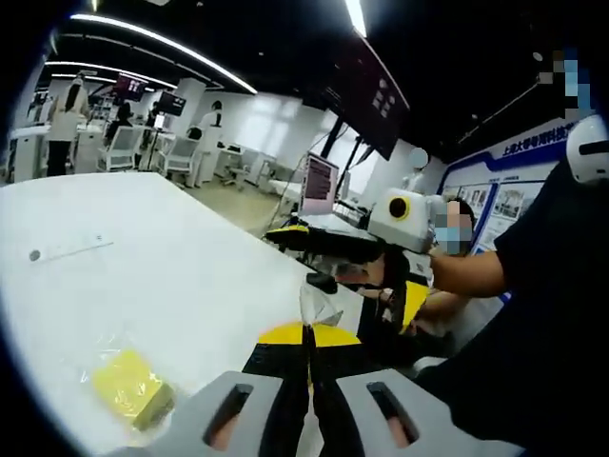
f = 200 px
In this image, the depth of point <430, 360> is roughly 572 mm.
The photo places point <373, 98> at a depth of 667 mm.
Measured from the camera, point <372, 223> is 242 mm away.
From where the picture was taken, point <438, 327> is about 745 mm away.
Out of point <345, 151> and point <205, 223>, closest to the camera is point <205, 223>.
